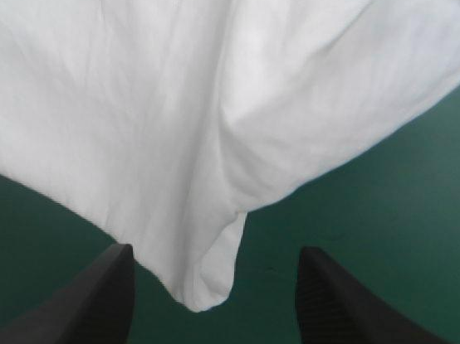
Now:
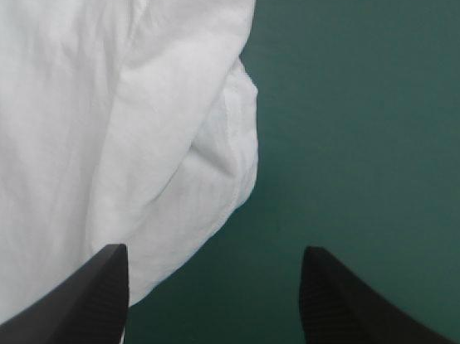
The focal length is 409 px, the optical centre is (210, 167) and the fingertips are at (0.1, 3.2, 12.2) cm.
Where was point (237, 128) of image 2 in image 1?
out of view
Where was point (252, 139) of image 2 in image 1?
out of view
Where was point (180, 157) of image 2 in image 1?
out of view
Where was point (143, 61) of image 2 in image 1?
out of view
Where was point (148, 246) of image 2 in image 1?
[311, 122]
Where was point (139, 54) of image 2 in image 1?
out of view
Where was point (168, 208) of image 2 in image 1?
[357, 58]
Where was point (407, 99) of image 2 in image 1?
out of view
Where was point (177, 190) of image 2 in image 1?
[375, 28]
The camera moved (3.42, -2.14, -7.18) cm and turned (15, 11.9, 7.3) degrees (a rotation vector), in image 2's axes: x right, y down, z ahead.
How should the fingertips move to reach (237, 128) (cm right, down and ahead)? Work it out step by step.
Same point in image 1: out of view, so can't triangulate
Estimated depth ≈ 20.6 cm
Right of the camera = (x - centre x) × depth / focal length = (237 - 210) × 20.6 / 409 = 1.4 cm
Down from the camera = (y - centre y) × depth / focal length = (128 - 167) × 20.6 / 409 = -2.0 cm
Offset = (right, down, depth) - fingertips = (1.4, -2.0, 20.6) - (0.1, 3.2, 12.2) = (1.3, -5.2, 8.4) cm
Between the fingers? no
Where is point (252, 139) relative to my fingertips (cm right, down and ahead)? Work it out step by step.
Same point in image 1: out of view, so can't triangulate
Estimated depth ≈ 21.1 cm
Right of the camera = (x - centre x) × depth / focal length = (252 - 210) × 21.1 / 409 = 2.2 cm
Down from the camera = (y - centre y) × depth / focal length = (139 - 167) × 21.1 / 409 = -1.4 cm
Offset = (right, down, depth) - fingertips = (2.2, -1.4, 21.1) - (0.1, 3.2, 12.2) = (2.1, -4.6, 8.9) cm
Between the fingers? no
